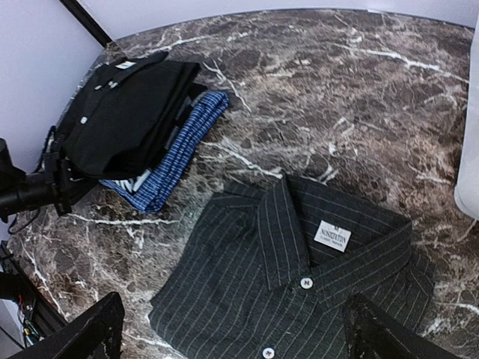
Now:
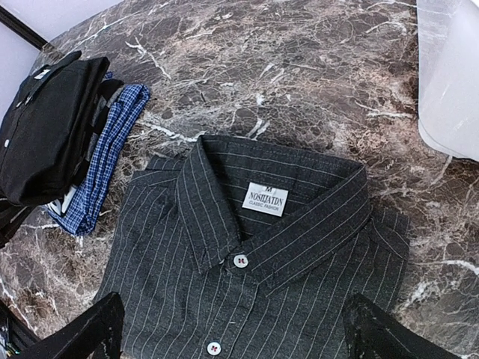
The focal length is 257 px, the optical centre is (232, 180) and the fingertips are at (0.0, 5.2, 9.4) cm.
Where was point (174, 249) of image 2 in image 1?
[246, 266]
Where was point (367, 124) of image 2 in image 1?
[415, 185]
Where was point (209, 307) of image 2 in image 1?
[270, 318]
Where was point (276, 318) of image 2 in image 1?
[324, 333]
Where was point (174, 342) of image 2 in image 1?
[232, 345]
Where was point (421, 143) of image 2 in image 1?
[454, 206]
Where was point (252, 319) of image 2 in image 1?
[305, 332]
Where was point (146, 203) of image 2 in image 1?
[225, 223]
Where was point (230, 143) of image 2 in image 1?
[308, 184]
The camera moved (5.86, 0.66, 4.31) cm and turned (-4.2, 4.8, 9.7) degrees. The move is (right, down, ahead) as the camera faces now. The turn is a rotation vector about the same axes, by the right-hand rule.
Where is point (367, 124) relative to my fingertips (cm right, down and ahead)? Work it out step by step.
In image 1: (415, 185)
Lens distortion: too large to triangulate
Depth by eye ≈ 21.8 cm
Right of the camera ≈ 12.9 cm
Down from the camera ≈ -5.3 cm
Offset = (right, down, depth) − fingertips = (12.9, -5.3, 21.8) − (0.0, 5.2, 9.4) = (12.9, -10.5, 12.4) cm
Between the fingers? no
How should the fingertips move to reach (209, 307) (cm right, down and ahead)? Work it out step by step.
In image 1: (270, 318)
Lens distortion: too large to triangulate
Depth by eye ≈ 19.7 cm
Right of the camera ≈ -1.9 cm
Down from the camera ≈ 10.7 cm
Offset = (right, down, depth) − fingertips = (-1.9, 10.7, 19.7) − (0.0, 5.2, 9.4) = (-1.9, 5.5, 10.3) cm
Between the fingers? no
